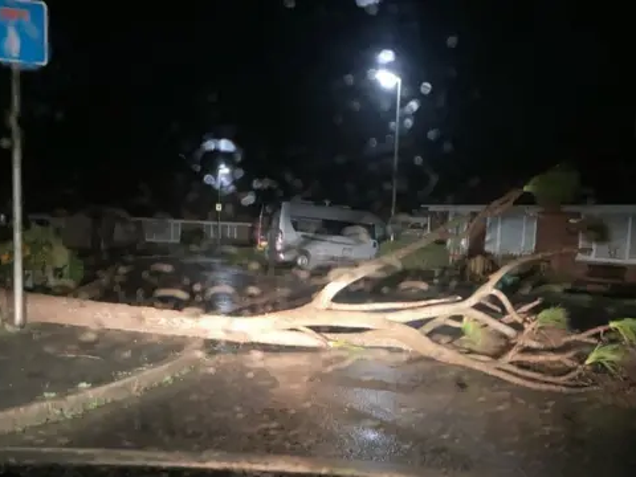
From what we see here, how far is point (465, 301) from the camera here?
8472 mm

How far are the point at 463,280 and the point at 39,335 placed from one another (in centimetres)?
1342

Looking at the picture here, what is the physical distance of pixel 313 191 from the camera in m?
52.9

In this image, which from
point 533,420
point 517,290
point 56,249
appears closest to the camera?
point 533,420

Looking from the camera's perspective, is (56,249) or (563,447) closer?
(563,447)

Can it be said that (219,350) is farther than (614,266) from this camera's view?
No

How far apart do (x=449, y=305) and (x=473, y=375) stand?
95cm

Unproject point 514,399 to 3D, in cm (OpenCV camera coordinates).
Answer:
(212, 173, 748)

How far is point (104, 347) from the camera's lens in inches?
352

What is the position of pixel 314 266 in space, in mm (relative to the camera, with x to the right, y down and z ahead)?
(-101, 889, 21908)

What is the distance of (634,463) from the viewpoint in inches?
220

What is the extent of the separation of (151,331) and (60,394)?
2.59 meters

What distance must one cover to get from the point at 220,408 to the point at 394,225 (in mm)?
19248

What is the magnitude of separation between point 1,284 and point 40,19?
18.4 feet

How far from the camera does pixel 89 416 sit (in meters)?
6.39

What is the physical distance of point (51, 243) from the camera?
14534 mm

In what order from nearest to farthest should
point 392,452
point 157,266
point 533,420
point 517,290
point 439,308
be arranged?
point 392,452 < point 533,420 < point 439,308 < point 517,290 < point 157,266

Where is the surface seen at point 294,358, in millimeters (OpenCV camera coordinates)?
(-308, 1597, 9353)

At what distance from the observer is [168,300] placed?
14935 millimetres

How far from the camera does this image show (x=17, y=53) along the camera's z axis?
8.91 meters

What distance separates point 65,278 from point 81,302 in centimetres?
585

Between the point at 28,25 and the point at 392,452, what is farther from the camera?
the point at 28,25

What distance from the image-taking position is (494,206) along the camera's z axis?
838 cm
